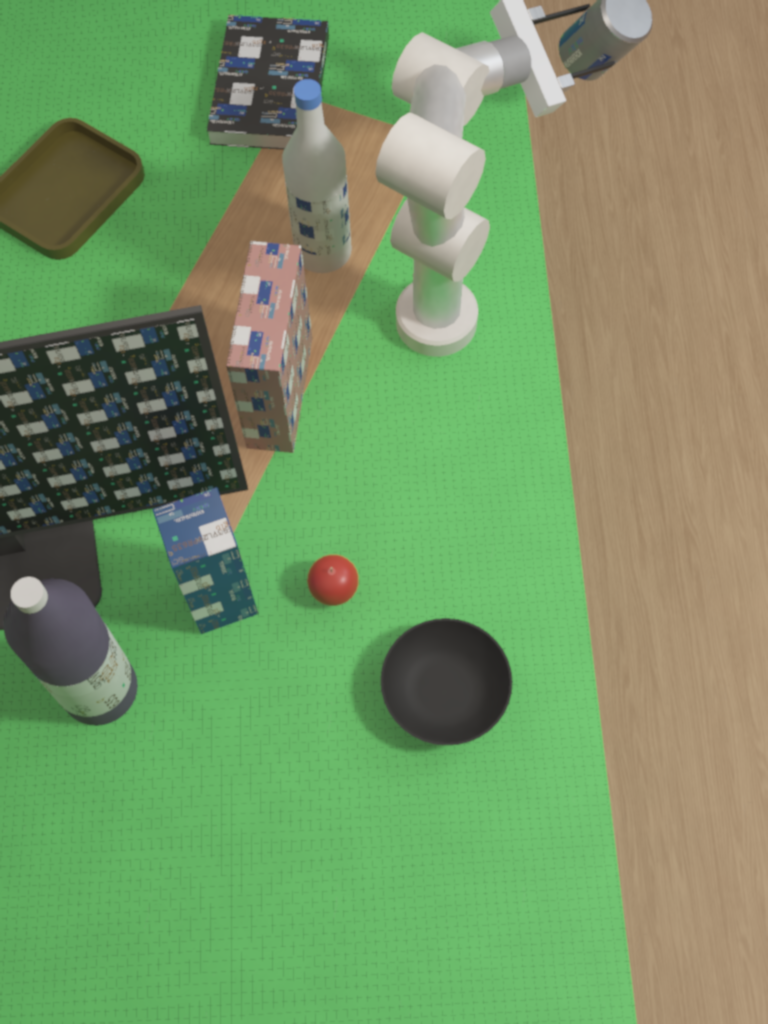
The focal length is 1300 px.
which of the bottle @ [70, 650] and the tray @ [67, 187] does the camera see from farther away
That's the tray.
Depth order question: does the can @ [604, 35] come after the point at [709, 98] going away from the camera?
no
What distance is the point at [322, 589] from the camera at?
Roughly 4.9 ft from the viewpoint.
